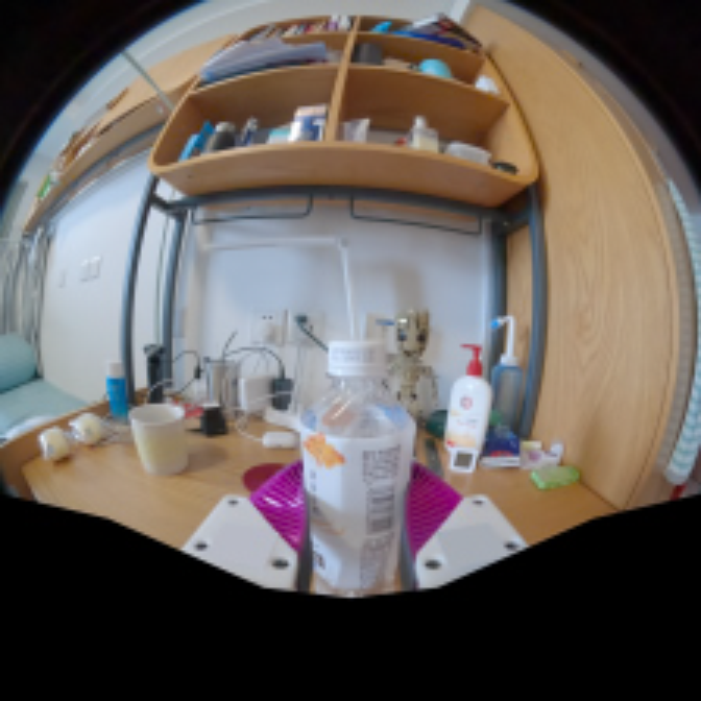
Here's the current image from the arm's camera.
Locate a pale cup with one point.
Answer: 161,436
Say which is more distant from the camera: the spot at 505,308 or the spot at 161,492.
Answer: The spot at 505,308.
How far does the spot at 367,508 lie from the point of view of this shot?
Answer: 9.7 centimeters.
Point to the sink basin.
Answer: No sink basin in view.
